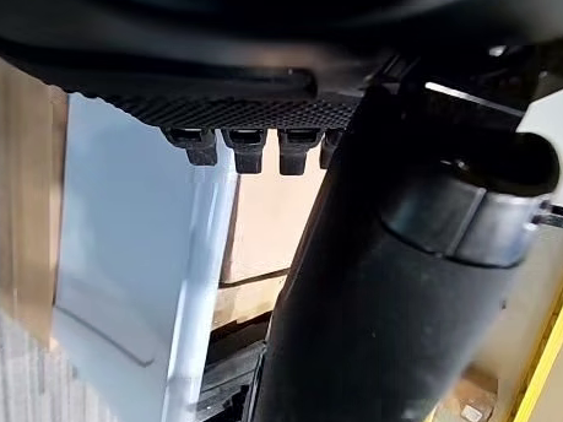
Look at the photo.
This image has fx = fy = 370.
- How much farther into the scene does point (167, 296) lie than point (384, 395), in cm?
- 28.1 centimeters
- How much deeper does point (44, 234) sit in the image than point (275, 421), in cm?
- 42.8 centimeters
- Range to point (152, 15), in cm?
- 5.4 centimeters
